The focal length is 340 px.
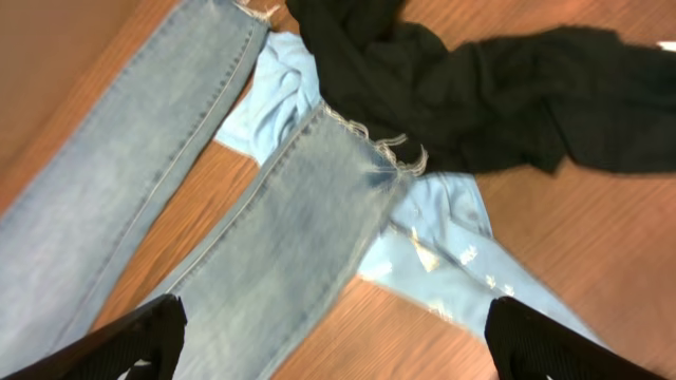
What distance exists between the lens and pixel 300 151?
0.357 meters

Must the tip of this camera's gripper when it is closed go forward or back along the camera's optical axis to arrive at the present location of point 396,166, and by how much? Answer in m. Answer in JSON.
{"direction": "forward", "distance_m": 0.230}

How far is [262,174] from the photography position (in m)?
0.382

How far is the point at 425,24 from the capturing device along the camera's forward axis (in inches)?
14.47

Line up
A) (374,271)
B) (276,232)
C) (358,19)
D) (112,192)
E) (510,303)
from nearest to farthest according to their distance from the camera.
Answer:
(510,303) < (358,19) < (374,271) < (276,232) < (112,192)

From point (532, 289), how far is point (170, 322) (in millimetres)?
348

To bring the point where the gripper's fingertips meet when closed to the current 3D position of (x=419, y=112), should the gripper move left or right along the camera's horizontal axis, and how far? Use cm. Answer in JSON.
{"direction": "right", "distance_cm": 7.7}

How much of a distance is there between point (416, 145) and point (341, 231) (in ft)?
0.374

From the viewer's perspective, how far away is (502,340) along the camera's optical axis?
0.286 ft

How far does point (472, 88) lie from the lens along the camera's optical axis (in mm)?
317

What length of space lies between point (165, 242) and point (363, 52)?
0.329m

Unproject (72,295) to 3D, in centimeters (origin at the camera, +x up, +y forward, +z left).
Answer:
(-14.3, 45.4, 35.1)

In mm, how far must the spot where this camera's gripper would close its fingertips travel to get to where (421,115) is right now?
250

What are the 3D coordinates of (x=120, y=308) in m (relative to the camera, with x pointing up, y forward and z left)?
(-0.156, 0.441, 0.278)

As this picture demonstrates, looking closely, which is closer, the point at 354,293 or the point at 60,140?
the point at 354,293

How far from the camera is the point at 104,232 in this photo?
0.445m

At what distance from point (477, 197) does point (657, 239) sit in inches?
6.64

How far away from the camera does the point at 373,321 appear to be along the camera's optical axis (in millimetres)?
377

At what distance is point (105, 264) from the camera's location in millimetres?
444

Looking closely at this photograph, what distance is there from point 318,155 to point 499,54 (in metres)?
0.202

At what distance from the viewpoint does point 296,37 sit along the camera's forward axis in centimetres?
37.7

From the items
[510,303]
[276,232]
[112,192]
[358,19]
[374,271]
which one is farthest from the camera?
[112,192]

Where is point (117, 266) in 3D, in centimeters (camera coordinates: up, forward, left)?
(-10.1, 44.0, 28.1)

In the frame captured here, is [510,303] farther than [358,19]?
No

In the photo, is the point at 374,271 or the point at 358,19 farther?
the point at 374,271

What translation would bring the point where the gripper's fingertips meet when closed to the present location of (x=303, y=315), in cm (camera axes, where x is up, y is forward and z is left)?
(-11.0, 29.6, 3.5)

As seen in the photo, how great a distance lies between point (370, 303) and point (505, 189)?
18.8cm
